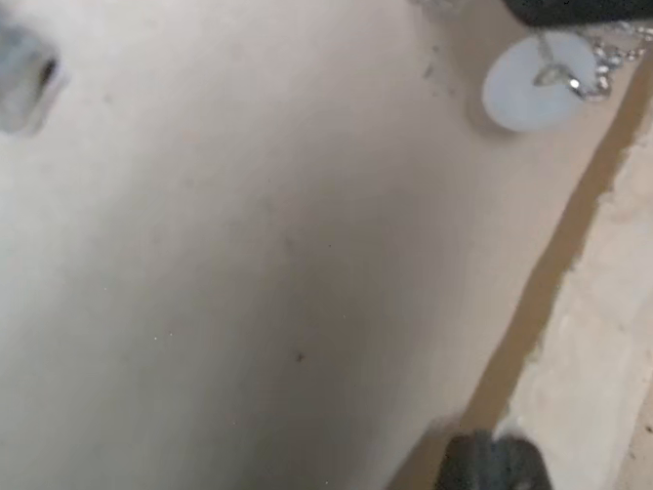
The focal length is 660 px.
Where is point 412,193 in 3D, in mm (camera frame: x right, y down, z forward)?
(13, -7, 95)

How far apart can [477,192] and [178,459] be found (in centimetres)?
5.0

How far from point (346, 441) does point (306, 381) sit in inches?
0.48

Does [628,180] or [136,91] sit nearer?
[136,91]

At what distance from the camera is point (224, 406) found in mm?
90

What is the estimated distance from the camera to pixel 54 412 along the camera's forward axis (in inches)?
3.16

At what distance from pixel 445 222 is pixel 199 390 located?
0.038 metres

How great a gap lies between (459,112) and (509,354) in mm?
41

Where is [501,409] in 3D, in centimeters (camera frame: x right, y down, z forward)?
(2.9, 2.5, 11.0)

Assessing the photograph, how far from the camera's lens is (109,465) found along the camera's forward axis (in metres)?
0.086

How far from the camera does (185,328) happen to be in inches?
3.33

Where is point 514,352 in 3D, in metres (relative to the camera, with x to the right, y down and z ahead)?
(0.032, 0.017, 0.110)

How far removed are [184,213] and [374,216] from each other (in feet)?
0.084

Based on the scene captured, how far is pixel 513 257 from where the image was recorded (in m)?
0.107

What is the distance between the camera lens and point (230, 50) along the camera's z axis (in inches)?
2.94

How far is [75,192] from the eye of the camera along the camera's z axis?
0.237 ft

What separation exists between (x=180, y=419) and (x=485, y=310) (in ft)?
0.153

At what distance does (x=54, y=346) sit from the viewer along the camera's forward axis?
0.254 ft

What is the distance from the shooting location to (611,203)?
0.109 m
